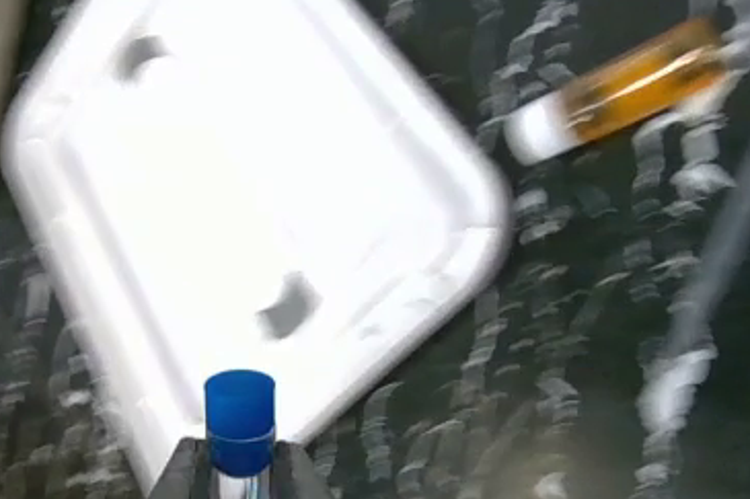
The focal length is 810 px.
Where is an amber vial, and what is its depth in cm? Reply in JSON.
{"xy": [675, 64], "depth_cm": 25.8}
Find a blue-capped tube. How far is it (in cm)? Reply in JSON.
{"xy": [237, 401], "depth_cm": 13.7}
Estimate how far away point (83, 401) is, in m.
0.470
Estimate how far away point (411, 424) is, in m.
0.324
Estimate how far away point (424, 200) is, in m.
0.312
